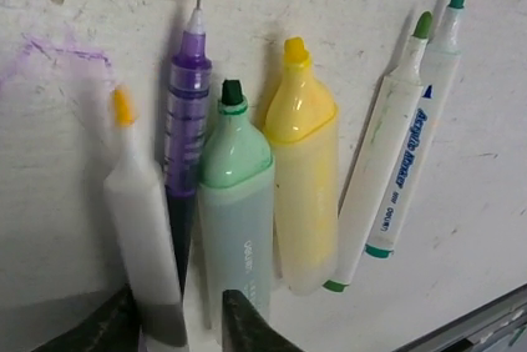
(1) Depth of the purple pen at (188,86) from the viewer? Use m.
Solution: 0.109 m
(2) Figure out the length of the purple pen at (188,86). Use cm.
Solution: 6.7 cm
